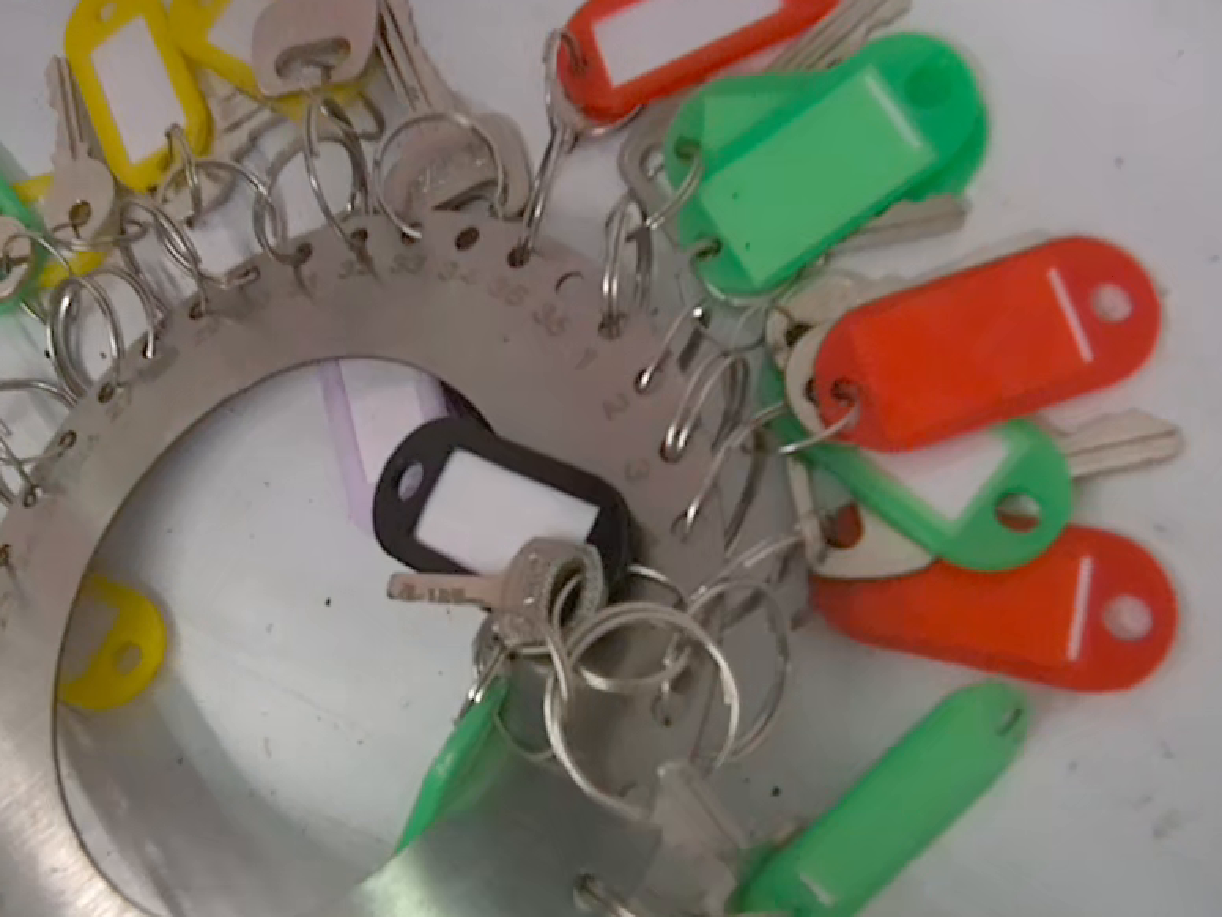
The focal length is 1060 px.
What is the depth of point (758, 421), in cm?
15.0
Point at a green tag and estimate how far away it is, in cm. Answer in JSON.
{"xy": [825, 872], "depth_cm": 14.7}
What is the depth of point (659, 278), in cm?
17.3
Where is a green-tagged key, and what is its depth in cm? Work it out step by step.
Location: (888, 123)
Edge pixels: (791, 99), (866, 221)
Apparent size = √((866 − 791)² + (221 − 99)²) = 143 px
Physical size ≈ 2.2 cm
Distance = focal length × physical size ÷ apparent size = 1060 × 2.2 ÷ 143 = 16.3 cm
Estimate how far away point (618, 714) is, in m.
0.141
